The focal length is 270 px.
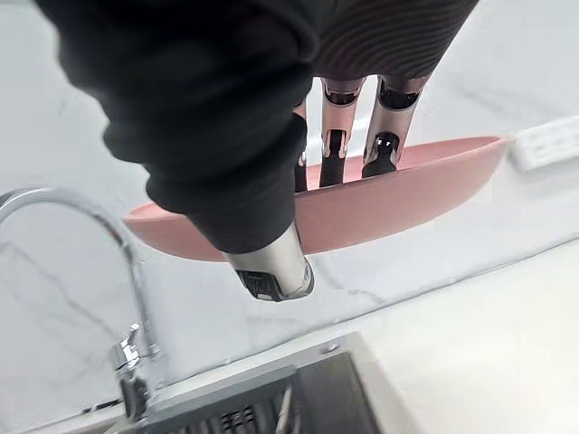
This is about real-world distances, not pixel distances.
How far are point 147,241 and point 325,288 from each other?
36.0cm

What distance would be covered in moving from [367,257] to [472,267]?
18.4 cm

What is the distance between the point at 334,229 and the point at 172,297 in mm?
400

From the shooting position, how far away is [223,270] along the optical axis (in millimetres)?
436

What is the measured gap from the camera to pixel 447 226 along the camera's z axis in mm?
455

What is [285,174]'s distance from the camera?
0.06 meters

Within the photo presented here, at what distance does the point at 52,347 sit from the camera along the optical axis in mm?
435

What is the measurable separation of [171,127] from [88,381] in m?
0.56

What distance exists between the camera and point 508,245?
1.533 ft

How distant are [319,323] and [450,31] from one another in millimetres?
443

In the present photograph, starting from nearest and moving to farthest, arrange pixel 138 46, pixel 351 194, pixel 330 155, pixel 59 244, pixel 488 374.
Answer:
pixel 138 46, pixel 351 194, pixel 330 155, pixel 488 374, pixel 59 244

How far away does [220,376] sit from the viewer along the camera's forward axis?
1.387 feet

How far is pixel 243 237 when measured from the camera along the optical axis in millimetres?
70

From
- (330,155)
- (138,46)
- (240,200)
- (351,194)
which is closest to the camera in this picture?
(138,46)

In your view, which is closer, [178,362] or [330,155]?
[330,155]

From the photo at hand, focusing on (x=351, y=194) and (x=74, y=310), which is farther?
(x=74, y=310)

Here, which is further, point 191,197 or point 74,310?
point 74,310

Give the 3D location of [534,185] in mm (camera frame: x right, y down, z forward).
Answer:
(428, -72, 464)

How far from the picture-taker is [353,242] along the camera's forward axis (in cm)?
10.6

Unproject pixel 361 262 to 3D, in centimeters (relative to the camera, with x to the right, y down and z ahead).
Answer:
(12.9, 5.7, 45.0)

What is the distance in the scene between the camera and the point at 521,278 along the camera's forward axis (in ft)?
1.42

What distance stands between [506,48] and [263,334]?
61.9 cm

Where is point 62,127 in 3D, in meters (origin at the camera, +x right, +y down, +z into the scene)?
(-0.335, -0.152, 0.414)
